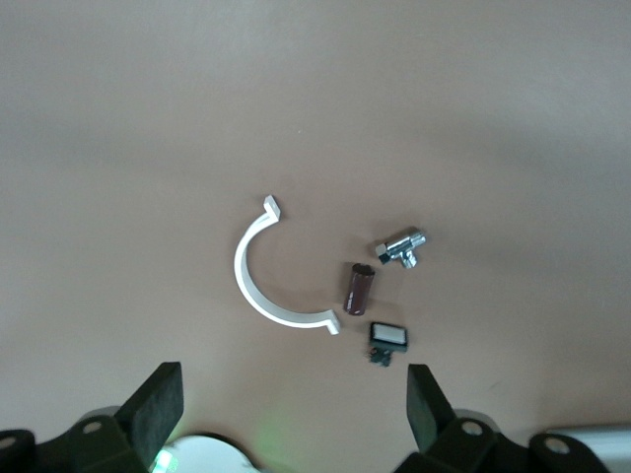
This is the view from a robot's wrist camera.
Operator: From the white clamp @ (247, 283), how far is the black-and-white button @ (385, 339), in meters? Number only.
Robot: 0.192
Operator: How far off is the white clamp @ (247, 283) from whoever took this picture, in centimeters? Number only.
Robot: 49.5
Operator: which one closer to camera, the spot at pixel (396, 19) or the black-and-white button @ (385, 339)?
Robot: spot at pixel (396, 19)
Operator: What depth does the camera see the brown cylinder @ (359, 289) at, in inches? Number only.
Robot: 18.3
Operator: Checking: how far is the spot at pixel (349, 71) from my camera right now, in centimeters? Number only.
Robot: 39.1
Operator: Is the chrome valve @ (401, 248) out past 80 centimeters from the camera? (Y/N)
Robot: N
